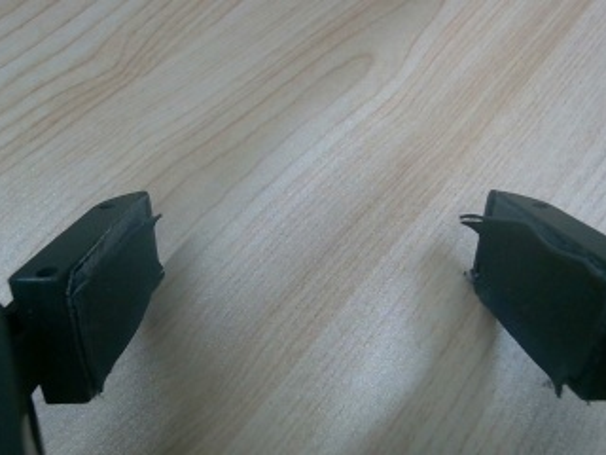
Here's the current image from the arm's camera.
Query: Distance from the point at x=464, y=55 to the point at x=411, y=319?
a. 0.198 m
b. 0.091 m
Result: b
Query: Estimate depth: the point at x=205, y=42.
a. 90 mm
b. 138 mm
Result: b
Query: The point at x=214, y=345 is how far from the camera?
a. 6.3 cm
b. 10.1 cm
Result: b
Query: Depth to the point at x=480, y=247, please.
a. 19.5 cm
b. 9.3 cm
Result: b
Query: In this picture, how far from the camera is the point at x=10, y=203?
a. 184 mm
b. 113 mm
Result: b
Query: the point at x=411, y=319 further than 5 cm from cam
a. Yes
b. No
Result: a
